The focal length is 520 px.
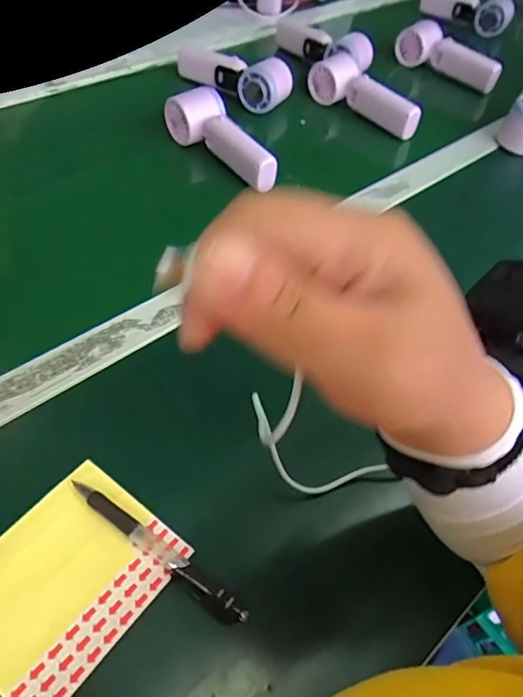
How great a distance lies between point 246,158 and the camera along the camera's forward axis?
57.4 cm

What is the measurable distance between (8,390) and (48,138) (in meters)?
0.453

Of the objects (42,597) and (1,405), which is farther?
(1,405)

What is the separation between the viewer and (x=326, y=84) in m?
0.723

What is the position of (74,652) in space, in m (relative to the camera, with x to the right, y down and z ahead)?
(-0.106, 0.171, 0.295)

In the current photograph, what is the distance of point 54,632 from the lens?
30.1 cm

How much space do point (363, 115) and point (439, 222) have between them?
20.0 centimetres

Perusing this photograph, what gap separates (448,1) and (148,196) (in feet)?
2.508

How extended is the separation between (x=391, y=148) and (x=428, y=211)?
12.7cm

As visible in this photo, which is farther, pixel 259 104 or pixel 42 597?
pixel 259 104

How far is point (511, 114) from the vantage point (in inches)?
27.51

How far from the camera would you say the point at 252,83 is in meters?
0.691

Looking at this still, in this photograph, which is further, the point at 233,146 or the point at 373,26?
the point at 373,26

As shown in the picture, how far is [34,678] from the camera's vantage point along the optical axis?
285 millimetres

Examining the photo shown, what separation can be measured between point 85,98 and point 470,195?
0.514 m

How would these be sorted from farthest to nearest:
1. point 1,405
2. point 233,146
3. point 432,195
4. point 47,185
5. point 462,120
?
1. point 462,120
2. point 47,185
3. point 432,195
4. point 233,146
5. point 1,405

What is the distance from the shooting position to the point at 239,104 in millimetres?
728

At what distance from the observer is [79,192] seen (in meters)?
0.713

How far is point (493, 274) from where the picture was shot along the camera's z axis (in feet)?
0.736

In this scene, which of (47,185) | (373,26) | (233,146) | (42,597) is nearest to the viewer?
(42,597)

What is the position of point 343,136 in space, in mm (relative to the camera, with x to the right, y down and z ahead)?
(118, -304, 751)

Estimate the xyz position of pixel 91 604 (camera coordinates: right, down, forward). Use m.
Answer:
(-0.101, 0.152, 0.310)

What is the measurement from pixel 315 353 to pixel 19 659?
274 millimetres
